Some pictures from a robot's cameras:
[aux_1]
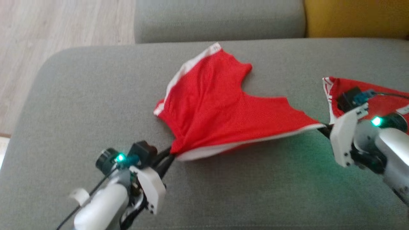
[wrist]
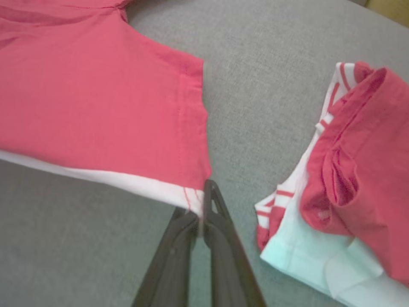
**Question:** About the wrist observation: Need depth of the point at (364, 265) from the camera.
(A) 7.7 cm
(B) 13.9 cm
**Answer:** B

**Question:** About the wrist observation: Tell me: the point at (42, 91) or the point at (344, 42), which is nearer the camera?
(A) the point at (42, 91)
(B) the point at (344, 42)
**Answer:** A

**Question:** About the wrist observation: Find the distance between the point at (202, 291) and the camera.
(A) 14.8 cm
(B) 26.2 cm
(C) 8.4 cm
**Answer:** A

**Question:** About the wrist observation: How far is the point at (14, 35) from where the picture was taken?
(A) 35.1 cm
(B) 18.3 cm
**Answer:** B

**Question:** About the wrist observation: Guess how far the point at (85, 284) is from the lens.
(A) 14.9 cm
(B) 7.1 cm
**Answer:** A

